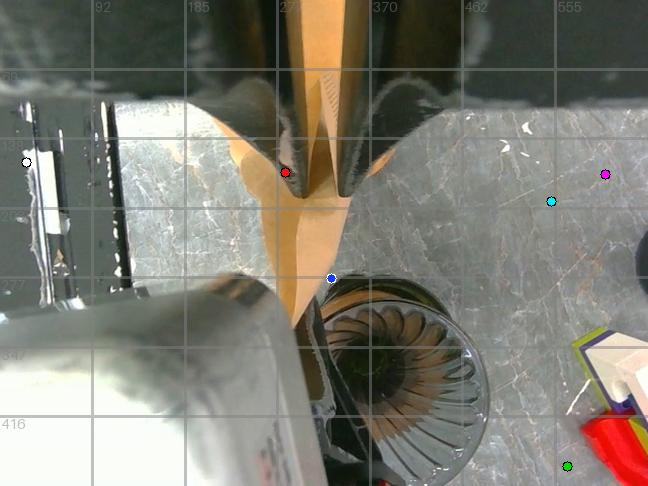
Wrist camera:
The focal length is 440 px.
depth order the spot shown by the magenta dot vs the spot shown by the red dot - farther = spot shown by the magenta dot
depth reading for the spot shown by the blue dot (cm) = 37.7
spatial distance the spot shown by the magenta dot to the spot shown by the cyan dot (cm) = 5.4
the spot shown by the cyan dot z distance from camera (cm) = 38.2
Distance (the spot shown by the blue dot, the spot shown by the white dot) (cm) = 27.4
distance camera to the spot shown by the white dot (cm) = 36.1
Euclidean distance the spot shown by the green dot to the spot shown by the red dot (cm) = 41.9
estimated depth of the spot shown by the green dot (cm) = 39.2
